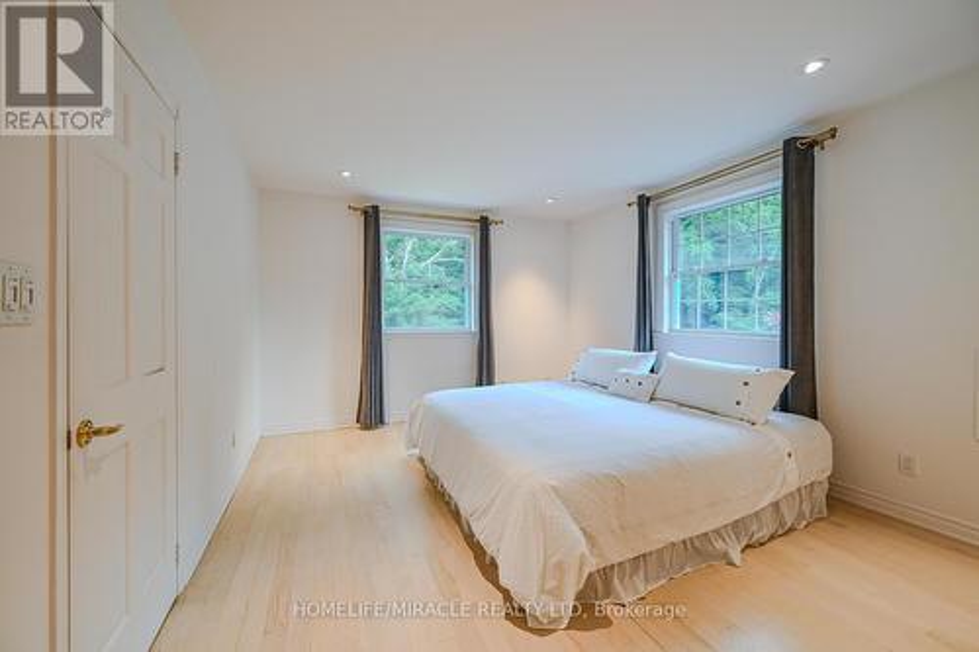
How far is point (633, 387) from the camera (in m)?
3.284
